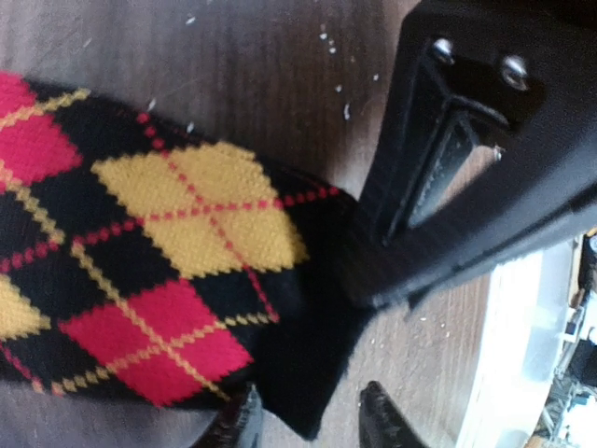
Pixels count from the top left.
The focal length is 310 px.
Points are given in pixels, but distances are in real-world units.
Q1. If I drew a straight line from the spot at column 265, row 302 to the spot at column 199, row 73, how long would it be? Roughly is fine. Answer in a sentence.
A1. The actual distance between the spot at column 265, row 302 and the spot at column 199, row 73 is close to 67 mm.

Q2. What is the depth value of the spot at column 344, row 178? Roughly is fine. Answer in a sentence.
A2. The camera depth at the spot at column 344, row 178 is 108 mm.

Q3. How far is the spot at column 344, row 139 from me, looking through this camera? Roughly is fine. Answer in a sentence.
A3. The z-distance from the camera to the spot at column 344, row 139 is 106 mm.

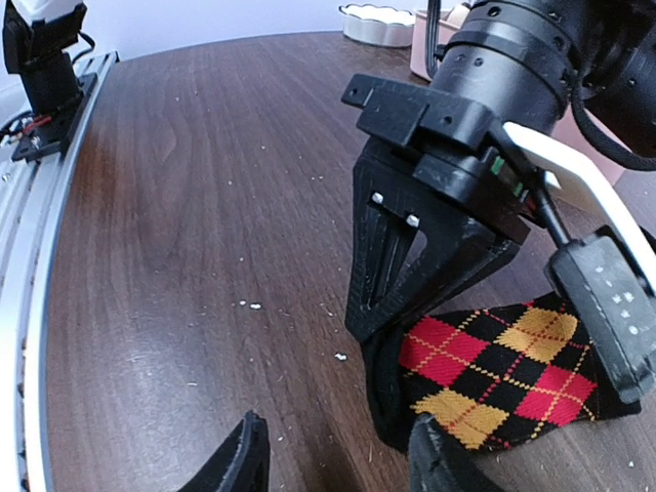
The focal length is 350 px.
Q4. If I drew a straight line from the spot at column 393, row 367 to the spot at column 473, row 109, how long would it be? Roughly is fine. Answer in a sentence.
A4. The actual distance between the spot at column 393, row 367 and the spot at column 473, row 109 is close to 112 mm.

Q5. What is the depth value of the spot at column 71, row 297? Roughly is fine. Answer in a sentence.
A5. The camera depth at the spot at column 71, row 297 is 162 mm.

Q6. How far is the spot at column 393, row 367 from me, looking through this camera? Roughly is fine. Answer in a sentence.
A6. The z-distance from the camera to the spot at column 393, row 367 is 147 mm.

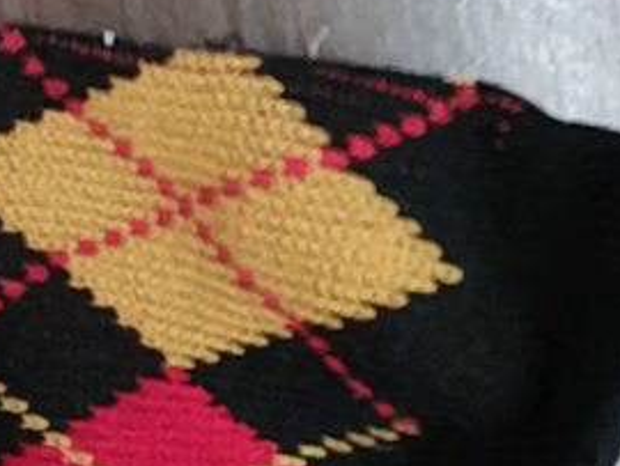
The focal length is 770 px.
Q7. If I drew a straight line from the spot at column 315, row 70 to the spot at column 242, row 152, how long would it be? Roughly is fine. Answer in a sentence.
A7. The actual distance between the spot at column 315, row 70 and the spot at column 242, row 152 is close to 12 mm.

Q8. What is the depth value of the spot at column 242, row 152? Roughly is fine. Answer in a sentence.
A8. The camera depth at the spot at column 242, row 152 is 80 mm.

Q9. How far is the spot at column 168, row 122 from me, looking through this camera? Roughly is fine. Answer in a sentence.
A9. The z-distance from the camera to the spot at column 168, row 122 is 80 mm.

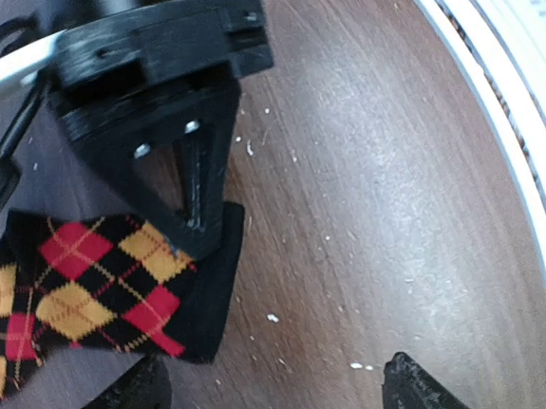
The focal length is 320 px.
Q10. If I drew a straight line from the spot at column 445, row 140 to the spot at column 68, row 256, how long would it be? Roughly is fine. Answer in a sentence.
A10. The actual distance between the spot at column 445, row 140 and the spot at column 68, row 256 is close to 225 mm.

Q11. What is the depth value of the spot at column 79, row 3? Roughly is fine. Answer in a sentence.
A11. The camera depth at the spot at column 79, row 3 is 73 mm.

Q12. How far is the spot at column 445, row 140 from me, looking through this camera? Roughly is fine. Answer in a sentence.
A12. The z-distance from the camera to the spot at column 445, row 140 is 155 mm.

